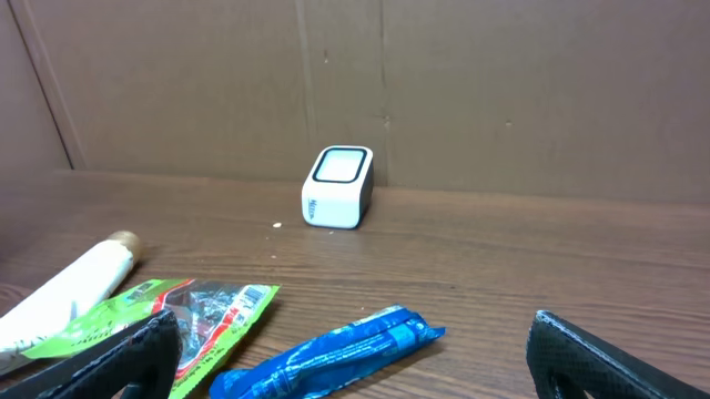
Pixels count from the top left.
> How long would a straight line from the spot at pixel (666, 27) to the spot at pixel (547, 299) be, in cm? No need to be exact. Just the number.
39
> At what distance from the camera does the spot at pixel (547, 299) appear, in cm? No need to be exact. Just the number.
36
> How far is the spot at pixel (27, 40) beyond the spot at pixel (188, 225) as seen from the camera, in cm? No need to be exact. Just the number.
24
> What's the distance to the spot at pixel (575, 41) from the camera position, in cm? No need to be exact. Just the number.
49
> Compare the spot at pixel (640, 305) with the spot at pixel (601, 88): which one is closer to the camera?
spot at pixel (640, 305)
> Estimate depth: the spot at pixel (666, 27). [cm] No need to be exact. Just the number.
45
